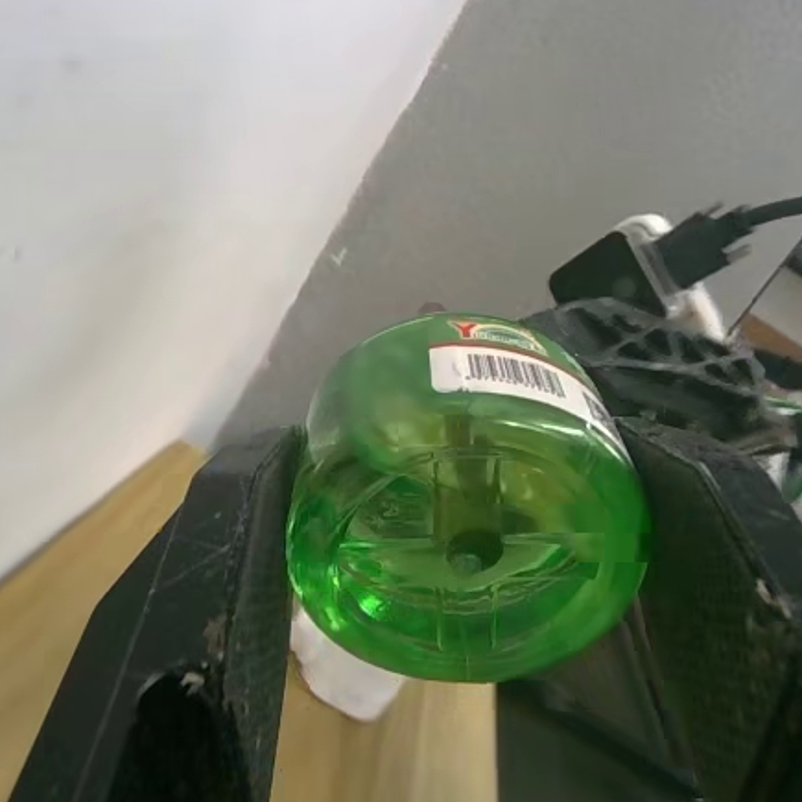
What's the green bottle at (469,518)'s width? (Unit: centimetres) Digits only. 4.1
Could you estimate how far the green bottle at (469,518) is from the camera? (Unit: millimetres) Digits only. 86
